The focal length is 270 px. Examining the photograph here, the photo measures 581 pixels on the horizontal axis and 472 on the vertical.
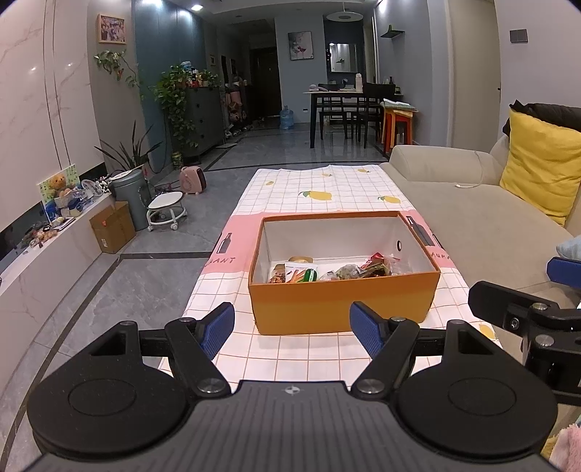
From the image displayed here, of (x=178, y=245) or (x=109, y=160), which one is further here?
(x=109, y=160)

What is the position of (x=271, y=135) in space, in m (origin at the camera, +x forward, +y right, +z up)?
(4.404, -0.347, 1.857)

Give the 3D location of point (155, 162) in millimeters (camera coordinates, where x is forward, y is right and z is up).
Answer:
(2617, -1500, 891)

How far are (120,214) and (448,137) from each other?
2957mm

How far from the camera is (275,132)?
454.1cm

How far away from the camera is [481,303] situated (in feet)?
0.35

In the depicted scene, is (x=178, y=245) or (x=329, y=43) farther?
(x=329, y=43)

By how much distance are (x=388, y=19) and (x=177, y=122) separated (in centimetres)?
322.0

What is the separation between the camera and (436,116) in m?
2.20

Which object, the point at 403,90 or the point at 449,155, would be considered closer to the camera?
the point at 449,155

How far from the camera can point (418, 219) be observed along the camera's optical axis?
2.442 feet

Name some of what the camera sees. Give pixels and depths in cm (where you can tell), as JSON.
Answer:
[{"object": "box", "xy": [340, 306], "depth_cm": 39.9}, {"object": "checked cloth", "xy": [327, 188], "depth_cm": 98.4}, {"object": "snacks", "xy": [349, 272]}]

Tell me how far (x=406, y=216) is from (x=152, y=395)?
81.3cm

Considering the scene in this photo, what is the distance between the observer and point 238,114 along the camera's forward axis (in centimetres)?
493.6

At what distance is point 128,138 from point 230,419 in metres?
2.67

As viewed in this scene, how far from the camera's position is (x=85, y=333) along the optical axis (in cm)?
92.1

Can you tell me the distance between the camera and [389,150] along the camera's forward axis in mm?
2799

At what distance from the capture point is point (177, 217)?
166.8 centimetres
